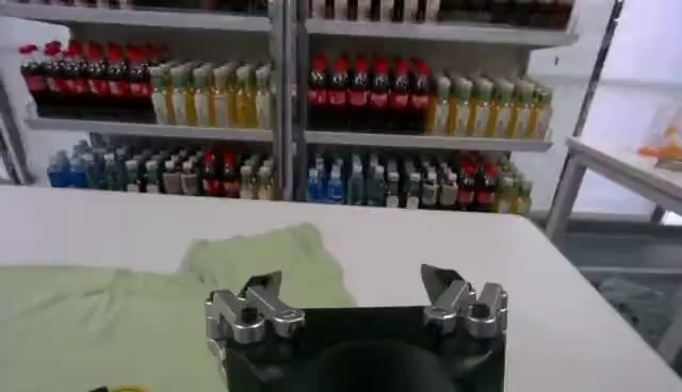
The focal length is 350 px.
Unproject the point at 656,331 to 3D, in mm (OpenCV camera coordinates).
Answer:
(899, 371, 1008)

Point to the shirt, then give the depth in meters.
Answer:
[128, 314], 0.339 meters

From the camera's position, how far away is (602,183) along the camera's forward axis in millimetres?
2019

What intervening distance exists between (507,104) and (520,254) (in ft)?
2.99

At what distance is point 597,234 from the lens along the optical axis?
214.5 centimetres

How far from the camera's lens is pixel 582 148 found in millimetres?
1039

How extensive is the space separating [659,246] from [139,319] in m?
2.66

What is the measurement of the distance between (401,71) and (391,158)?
0.37 meters

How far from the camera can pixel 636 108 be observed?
183.1 cm

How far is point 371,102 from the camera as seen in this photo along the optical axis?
4.047 ft

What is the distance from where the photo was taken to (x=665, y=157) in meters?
0.90

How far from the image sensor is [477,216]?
22.53 inches

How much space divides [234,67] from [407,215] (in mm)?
1008

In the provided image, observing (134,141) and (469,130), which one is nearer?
(469,130)

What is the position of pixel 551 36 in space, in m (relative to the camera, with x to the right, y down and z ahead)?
(0.677, -0.545, 1.147)

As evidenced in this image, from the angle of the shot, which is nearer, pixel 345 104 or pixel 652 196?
pixel 652 196

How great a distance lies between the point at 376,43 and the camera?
1.40m

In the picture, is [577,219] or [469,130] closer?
[469,130]
